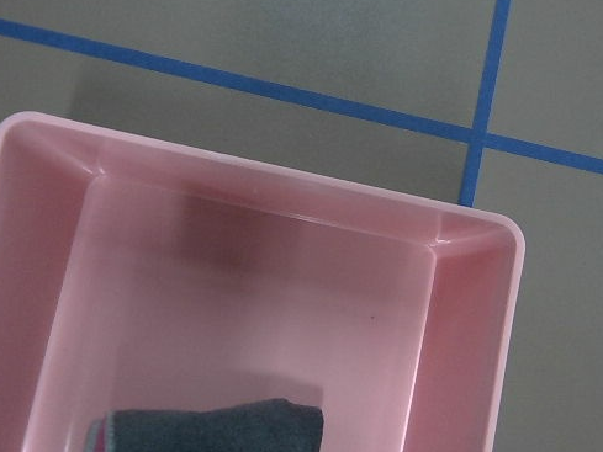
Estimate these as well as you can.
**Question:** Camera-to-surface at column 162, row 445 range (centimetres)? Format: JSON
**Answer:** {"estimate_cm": 30}

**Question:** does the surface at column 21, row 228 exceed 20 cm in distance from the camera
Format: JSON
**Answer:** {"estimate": true}

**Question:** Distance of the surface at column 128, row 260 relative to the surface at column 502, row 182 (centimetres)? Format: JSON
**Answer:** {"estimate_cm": 25}

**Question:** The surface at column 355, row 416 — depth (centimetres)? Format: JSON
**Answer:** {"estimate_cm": 35}

